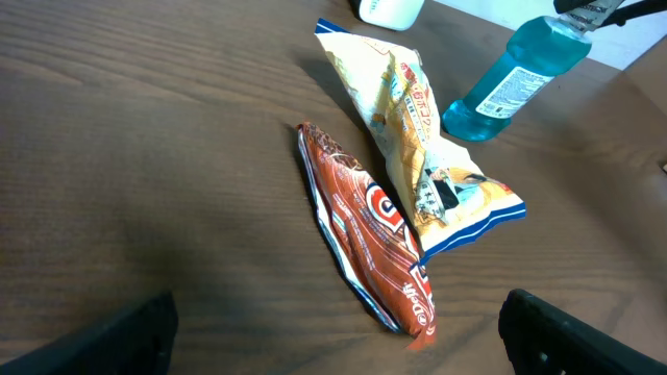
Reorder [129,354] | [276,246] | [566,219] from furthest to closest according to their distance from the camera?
[566,219] → [276,246] → [129,354]

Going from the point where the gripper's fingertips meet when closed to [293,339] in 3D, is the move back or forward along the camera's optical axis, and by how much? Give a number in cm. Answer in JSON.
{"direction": "forward", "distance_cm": 9.2}

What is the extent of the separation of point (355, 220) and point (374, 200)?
17 millimetres

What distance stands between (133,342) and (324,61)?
1.045ft

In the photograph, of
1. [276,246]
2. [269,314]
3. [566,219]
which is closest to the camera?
[269,314]

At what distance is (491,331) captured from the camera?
0.244 m

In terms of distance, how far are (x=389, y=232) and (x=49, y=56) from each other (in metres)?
0.255

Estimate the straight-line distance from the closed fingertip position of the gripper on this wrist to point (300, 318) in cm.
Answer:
11.0

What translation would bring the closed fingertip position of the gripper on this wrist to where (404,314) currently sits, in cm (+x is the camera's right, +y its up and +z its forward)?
(4.1, -3.9, 10.0)

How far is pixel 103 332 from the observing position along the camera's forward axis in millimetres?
71

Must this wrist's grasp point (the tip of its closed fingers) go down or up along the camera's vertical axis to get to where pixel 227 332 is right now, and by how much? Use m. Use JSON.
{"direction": "down", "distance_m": 0.042}

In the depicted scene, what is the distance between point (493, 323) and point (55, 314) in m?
0.266

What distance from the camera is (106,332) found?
72 mm

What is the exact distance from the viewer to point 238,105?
10.56 inches

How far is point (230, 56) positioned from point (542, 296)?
340 millimetres

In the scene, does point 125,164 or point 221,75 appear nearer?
point 125,164

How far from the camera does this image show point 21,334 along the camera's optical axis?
0.144 meters

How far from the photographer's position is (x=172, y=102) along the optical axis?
0.245m

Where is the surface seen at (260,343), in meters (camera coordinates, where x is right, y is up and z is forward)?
(-0.040, -0.083, 0.179)

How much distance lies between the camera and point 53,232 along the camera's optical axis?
0.558 feet

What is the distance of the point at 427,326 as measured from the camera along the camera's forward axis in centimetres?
19.8

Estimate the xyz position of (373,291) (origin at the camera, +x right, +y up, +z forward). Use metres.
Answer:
(0.023, -0.064, 0.209)

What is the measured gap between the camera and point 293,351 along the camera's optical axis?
18.4cm

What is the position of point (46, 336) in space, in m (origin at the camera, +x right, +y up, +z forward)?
(-0.127, -0.065, 0.147)

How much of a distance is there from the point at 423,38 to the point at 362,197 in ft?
1.162

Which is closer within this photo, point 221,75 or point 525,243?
point 221,75

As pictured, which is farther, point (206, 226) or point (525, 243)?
point (525, 243)
